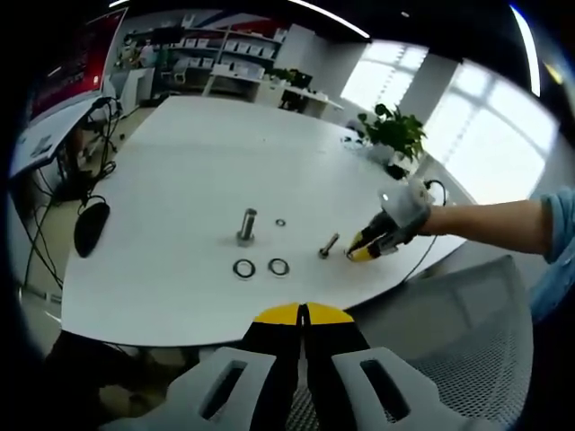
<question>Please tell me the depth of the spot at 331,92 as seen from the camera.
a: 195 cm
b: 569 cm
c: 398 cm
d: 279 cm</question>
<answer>c</answer>
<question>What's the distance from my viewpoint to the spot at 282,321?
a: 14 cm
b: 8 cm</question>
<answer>b</answer>
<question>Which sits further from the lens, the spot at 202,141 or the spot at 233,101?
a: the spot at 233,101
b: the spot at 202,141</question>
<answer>a</answer>
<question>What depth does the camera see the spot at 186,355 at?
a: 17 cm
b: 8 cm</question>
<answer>a</answer>
